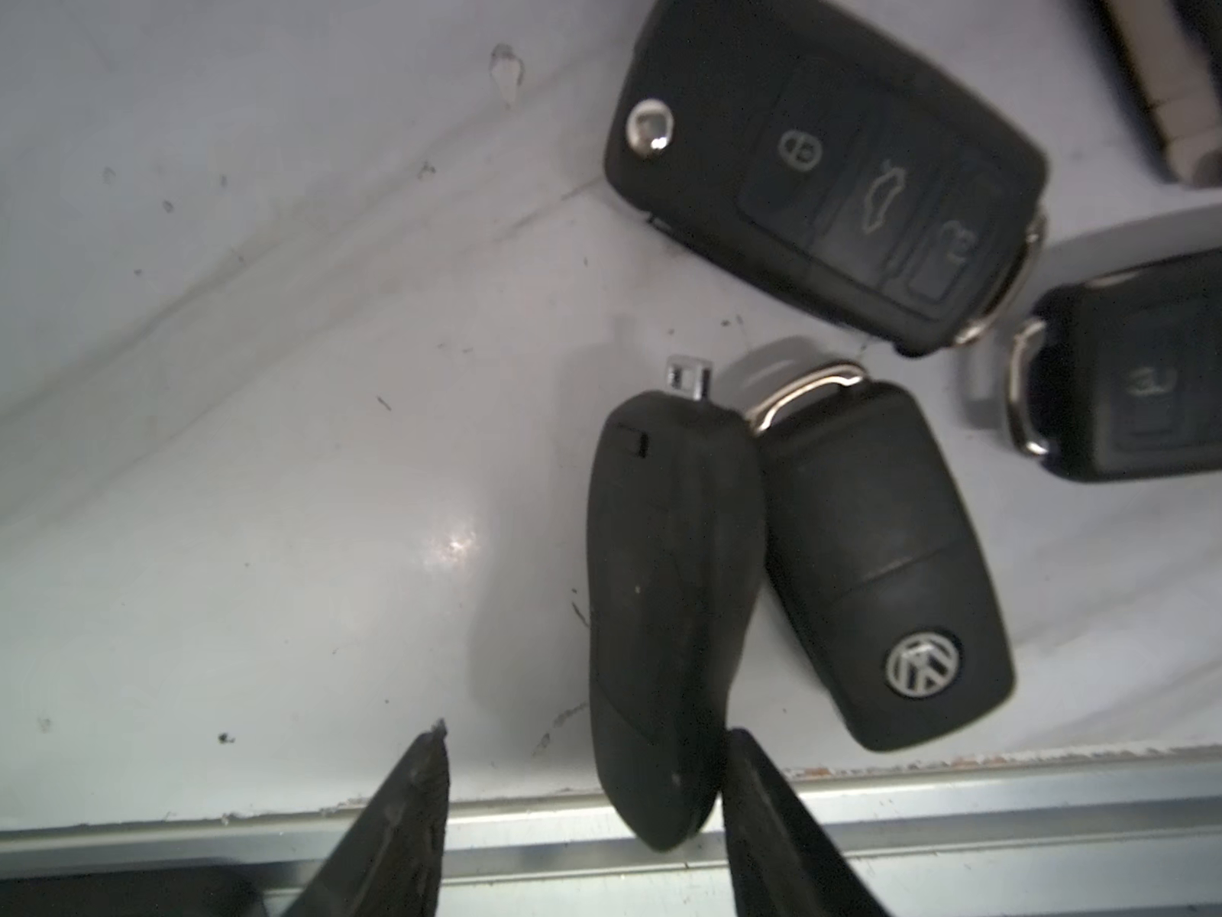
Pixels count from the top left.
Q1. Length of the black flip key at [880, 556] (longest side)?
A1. Approximately 0.062 metres.

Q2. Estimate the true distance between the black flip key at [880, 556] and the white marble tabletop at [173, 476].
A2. Approximately 0.130 metres.

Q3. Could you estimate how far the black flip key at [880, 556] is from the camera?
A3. Approximately 0.085 metres.

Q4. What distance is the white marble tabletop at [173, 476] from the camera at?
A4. Approximately 0.099 metres.

